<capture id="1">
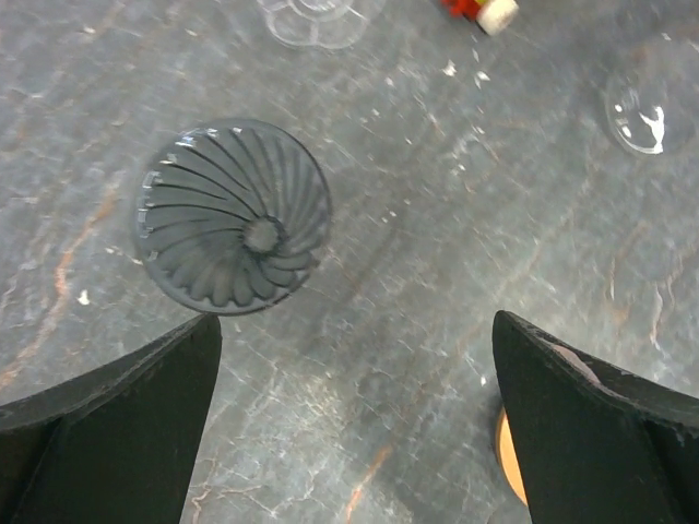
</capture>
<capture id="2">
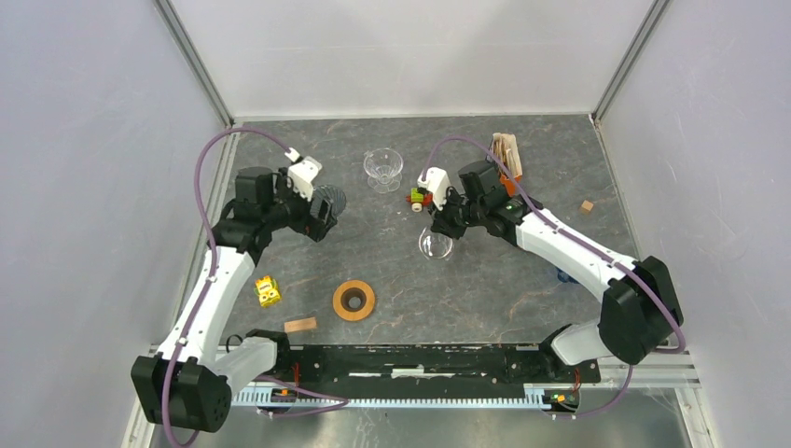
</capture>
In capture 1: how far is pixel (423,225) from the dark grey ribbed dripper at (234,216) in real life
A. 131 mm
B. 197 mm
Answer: A
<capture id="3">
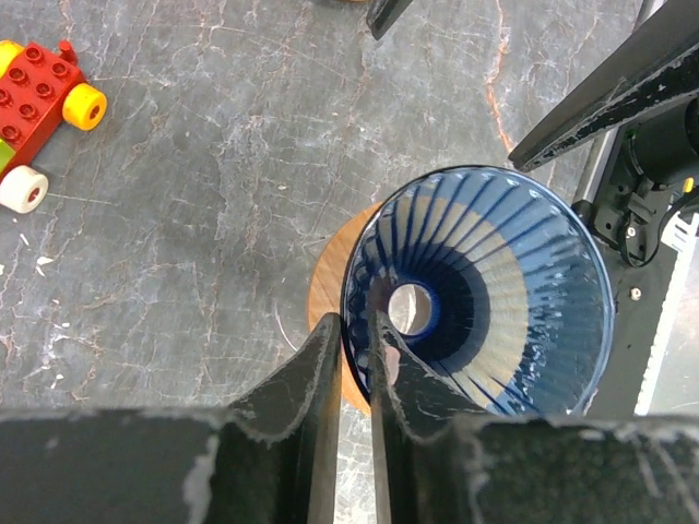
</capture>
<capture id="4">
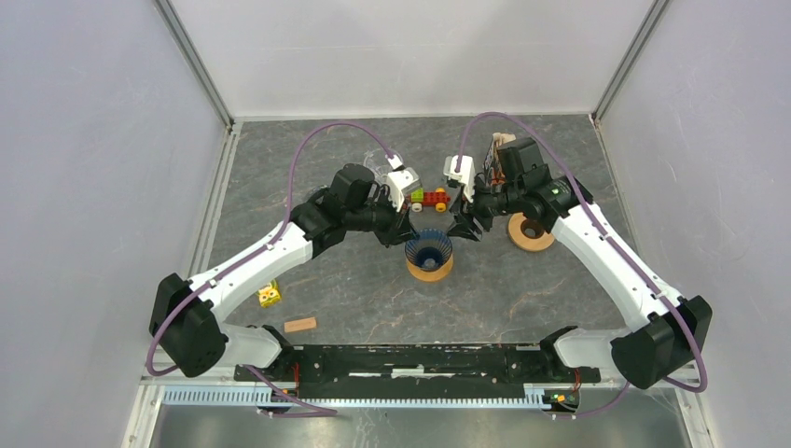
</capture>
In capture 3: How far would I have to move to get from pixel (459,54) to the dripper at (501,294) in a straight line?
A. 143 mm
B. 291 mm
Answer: B
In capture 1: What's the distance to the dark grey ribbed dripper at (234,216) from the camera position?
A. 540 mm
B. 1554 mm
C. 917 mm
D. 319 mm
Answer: D
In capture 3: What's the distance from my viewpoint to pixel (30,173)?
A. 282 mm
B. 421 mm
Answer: A
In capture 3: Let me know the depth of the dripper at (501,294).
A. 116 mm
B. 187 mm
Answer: B
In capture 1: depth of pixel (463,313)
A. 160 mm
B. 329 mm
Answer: B
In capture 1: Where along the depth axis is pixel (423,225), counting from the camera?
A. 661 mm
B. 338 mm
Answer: B
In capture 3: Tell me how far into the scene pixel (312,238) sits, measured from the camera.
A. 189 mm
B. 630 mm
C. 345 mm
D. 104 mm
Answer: C
